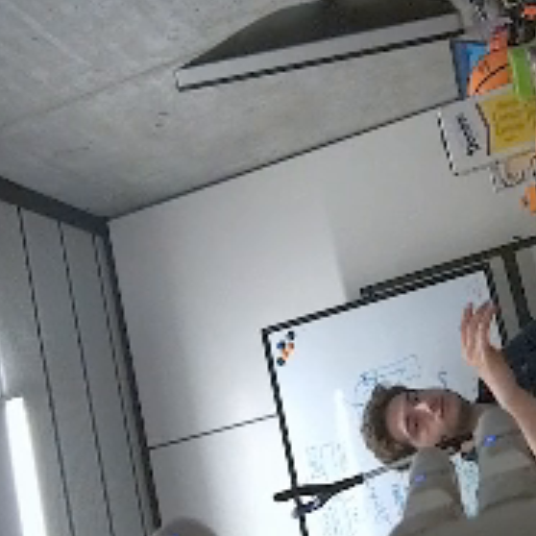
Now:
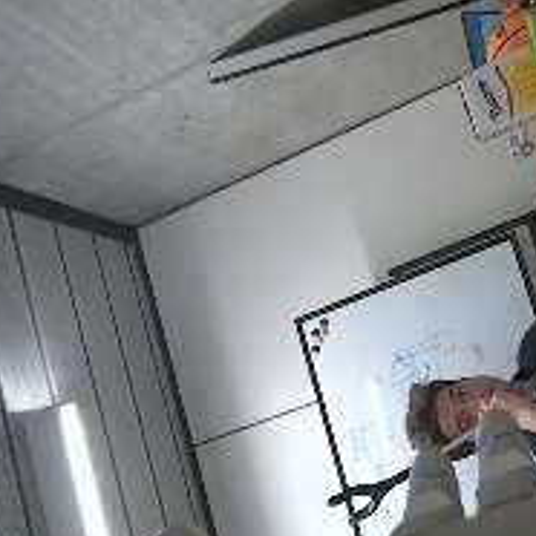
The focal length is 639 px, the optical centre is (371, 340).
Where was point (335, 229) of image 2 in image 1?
[310, 241]
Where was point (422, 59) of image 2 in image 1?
[407, 80]
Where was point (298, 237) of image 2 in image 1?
[272, 246]
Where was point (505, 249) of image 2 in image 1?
[478, 278]
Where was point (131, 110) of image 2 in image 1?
[107, 102]
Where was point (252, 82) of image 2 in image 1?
[233, 88]
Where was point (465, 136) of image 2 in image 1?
[441, 168]
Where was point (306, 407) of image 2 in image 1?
[266, 419]
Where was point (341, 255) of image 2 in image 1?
[314, 268]
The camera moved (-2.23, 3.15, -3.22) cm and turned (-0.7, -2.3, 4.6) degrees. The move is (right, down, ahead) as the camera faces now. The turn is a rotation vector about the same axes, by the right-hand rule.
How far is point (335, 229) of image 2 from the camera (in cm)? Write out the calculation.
Match in image 1: (310, 241)
Lens distortion: small, but non-square pixels can throw off triangulation
Depth by eye ≈ 240.2 cm
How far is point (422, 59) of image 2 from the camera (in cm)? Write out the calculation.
Match in image 1: (407, 80)
Lens distortion: small, but non-square pixels can throw off triangulation
Depth by eye ≈ 211.0 cm
